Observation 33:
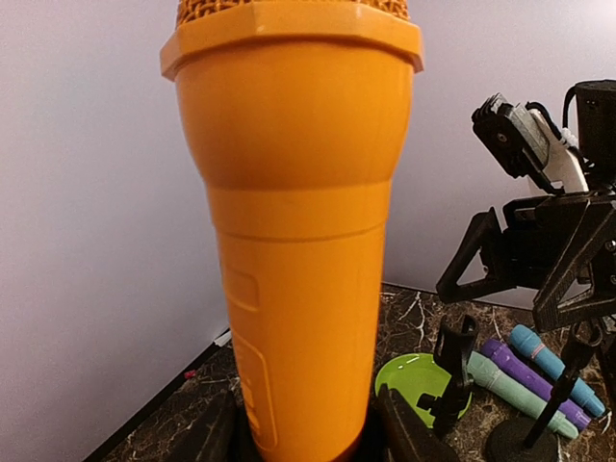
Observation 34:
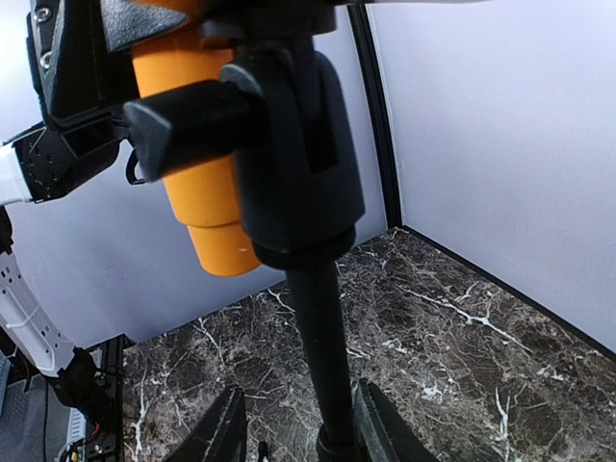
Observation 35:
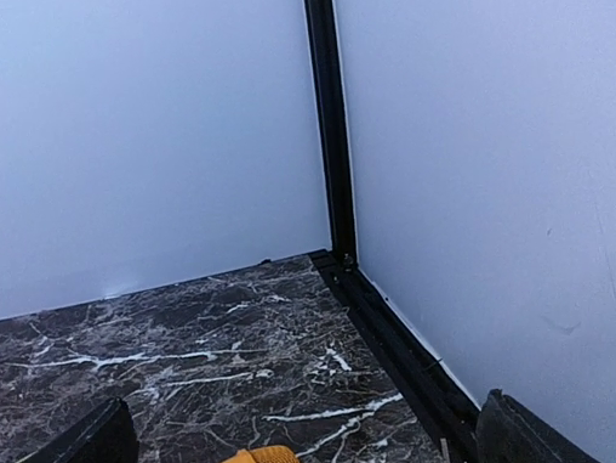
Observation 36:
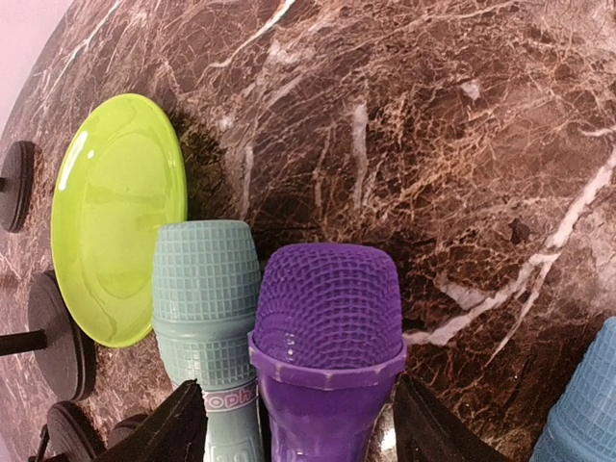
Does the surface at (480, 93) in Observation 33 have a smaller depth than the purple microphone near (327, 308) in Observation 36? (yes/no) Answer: no
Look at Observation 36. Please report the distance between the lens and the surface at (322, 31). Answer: 13.2 centimetres
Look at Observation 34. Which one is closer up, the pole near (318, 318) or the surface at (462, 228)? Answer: the pole near (318, 318)
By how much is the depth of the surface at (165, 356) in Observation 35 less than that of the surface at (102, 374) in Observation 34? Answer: 12.6 centimetres
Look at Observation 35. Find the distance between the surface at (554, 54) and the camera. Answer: 19.3 centimetres
